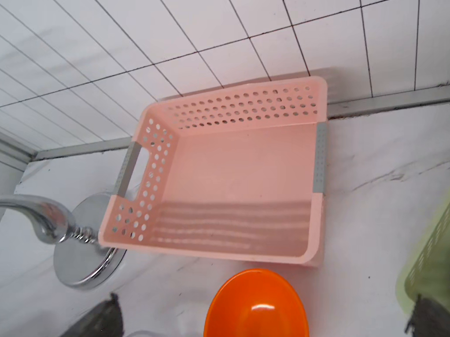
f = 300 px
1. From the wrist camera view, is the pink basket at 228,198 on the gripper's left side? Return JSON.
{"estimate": true}
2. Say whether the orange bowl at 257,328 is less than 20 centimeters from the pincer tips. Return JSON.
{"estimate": false}
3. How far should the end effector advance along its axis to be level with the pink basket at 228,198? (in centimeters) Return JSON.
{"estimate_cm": 29.6}
